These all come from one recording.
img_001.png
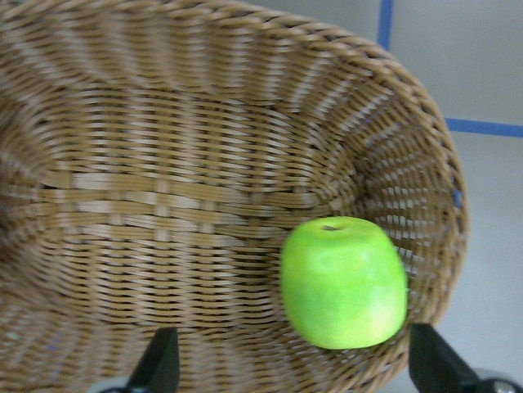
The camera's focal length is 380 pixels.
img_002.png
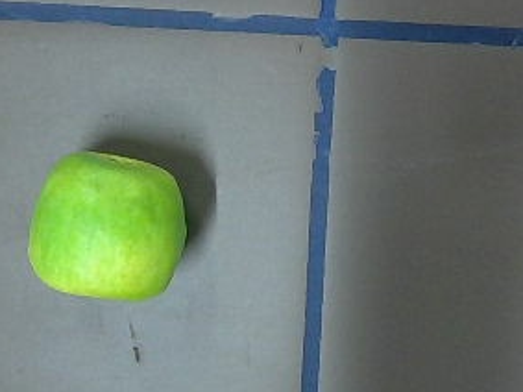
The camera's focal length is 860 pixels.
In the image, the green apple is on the left.
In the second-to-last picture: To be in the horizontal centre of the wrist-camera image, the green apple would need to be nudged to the left.
